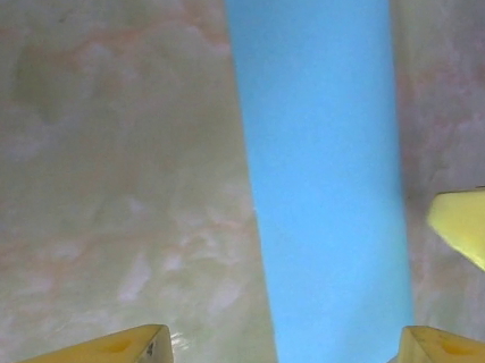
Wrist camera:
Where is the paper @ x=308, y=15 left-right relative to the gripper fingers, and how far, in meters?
right: 0.009 m
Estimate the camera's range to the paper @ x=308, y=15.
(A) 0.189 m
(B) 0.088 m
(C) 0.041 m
A
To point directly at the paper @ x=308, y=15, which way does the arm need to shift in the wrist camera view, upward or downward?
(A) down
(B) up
B
